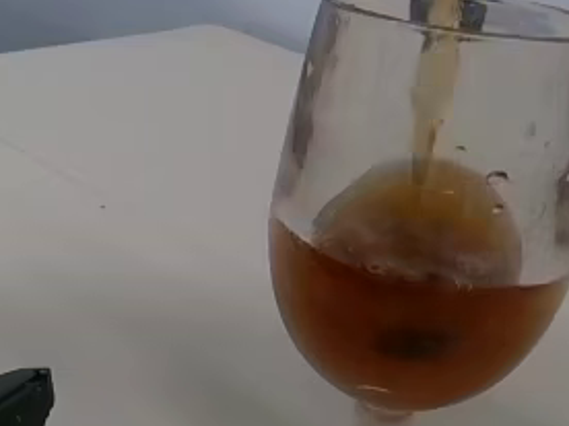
the surface at <275, 285> vs the surface at <363, 83> nearer - the surface at <363, 83>
spatial distance the surface at <405, 346> to the surface at <304, 145> - 2.0 in
viewer distance to the surface at <196, 410> - 12.4 in
sensor-to-surface at <110, 301> distance - 15.2 in
depth to the surface at <405, 346> - 7.1 in
distant one of the surface at <382, 414>, the surface at <304, 145> - the surface at <382, 414>
true distance the surface at <363, 83> to the surface at <382, 414> - 3.7 in
3D dist the surface at <275, 285> to the surface at <196, 410> - 5.2 in
